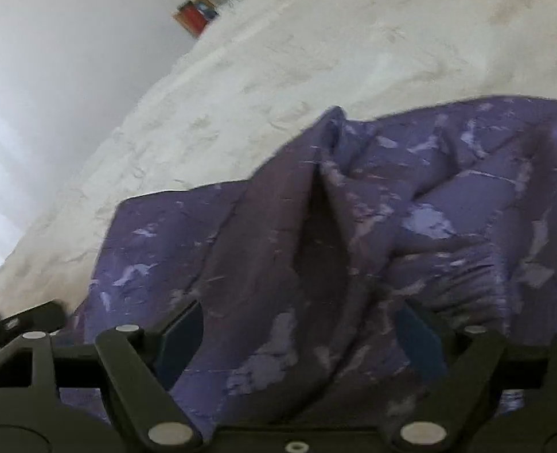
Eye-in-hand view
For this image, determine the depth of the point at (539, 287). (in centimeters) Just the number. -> 12.3
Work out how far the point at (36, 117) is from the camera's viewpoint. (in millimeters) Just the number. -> 1326
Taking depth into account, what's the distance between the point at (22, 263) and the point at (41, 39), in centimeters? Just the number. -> 109.4
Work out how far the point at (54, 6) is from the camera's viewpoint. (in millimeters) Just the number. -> 1276
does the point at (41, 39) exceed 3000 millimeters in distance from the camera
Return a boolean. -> false
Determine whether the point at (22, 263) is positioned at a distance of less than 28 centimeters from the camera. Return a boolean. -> false
